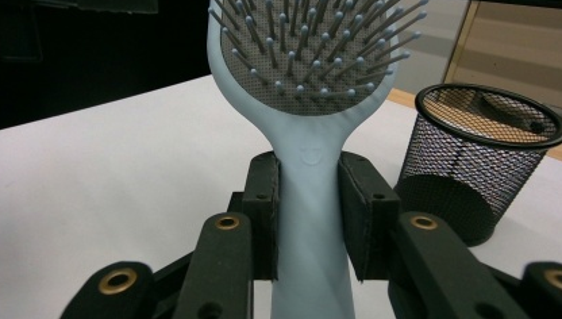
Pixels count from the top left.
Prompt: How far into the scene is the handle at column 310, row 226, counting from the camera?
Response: The camera is 8.7 centimetres from the handle at column 310, row 226.

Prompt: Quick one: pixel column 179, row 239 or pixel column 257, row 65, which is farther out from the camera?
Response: Pixel column 179, row 239, it's more distant.

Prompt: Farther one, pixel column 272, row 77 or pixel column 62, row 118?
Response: Pixel column 62, row 118, I'd say.

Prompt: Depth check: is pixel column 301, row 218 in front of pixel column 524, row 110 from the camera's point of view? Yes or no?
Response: yes

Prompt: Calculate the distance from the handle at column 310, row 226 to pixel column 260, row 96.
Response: Roughly 4.2 centimetres.

